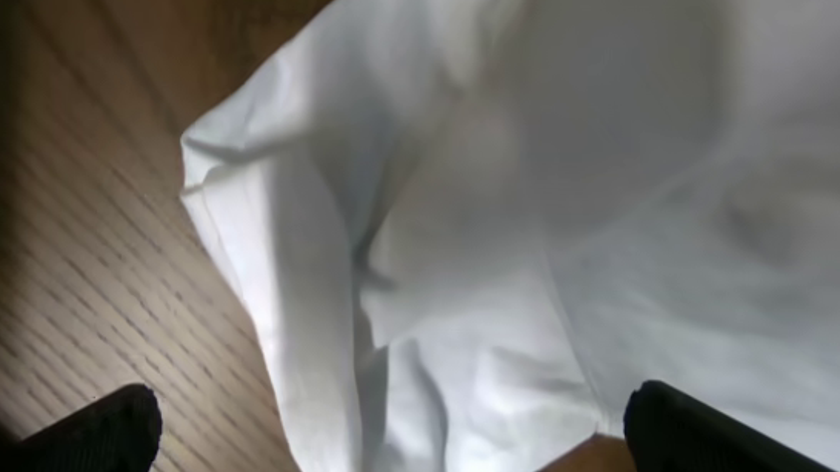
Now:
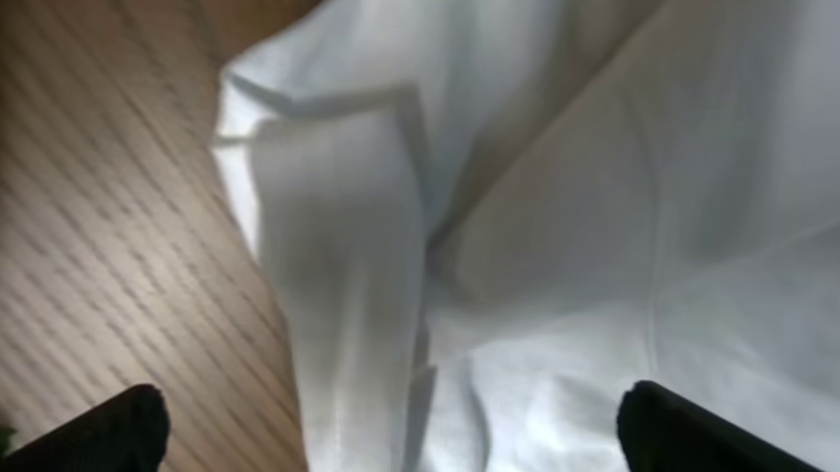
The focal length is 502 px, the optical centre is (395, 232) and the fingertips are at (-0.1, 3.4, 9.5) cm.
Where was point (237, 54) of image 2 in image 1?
[191, 124]
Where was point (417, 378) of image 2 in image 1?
[367, 363]
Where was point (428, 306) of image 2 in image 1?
[363, 300]
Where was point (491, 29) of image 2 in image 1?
[382, 76]
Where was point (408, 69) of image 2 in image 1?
[320, 116]
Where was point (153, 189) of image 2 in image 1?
[140, 237]
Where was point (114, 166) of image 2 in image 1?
[108, 223]
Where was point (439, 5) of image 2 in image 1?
[335, 63]
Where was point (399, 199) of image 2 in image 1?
[321, 215]
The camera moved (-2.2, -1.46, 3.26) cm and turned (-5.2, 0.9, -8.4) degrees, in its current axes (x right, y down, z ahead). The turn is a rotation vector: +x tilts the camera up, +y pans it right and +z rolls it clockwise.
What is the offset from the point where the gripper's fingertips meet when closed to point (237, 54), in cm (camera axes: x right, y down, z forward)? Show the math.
Same point in image 1: (191, 124)
Lens distortion: small
With the camera's turn undone = (191, 124) rotated by (5.2, -0.9, 8.4) degrees = (198, 44)
Disparity in x = 198 - 237 = -39 px
Pixels from centre = 198 - 395 = -197 px
Depth = (focal length * move right - pixels from centre * move ahead) / disparity = (502 * (-2.2) - (-197) * 3.26) / (-39) = (-1104.4 - (-642.22)) / (-39) = -462.18 / (-39) = 11.9 cm
Right of the camera = (x - centre x) * depth / focal length = (237 - 395) * 11.9 / 502 = -3.7 cm
Down from the camera = (y - centre y) * depth / focal length = (54 - 232) * 11.9 / 502 = -4.2 cm
From the fingertips = (right, down, depth) - fingertips = (-3.7, -4.2, 11.9) - (-0.1, 3.4, 9.5) = (-3.6, -7.6, 2.4) cm
Would the fingertips close on that exact spot? no
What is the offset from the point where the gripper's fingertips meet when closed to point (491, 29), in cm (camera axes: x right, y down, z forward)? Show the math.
Same point in image 1: (382, 76)
Lens distortion: small
With the camera's turn undone = (382, 76) rotated by (5.2, -0.9, 8.4) degrees = (401, 24)
Disparity in x = 401 - 491 = -90 px
Pixels from centre = 401 - 395 = 6 px
Depth = (focal length * move right - pixels from centre * move ahead) / disparity = (502 * (-2.2) - 6 * 3.26) / (-90) = (-1104.4 - 19.56) / (-90) = -1123.96 / (-90) = 12.5 cm
Right of the camera = (x - centre x) * depth / focal length = (491 - 395) * 12.5 / 502 = 2.4 cm
Down from the camera = (y - centre y) * depth / focal length = (29 - 232) * 12.5 / 502 = -5.1 cm
From the fingertips = (right, down, depth) - fingertips = (2.4, -5.1, 12.5) - (-0.1, 3.4, 9.5) = (2.5, -8.5, 3.0) cm
Would the fingertips close on that exact spot? no
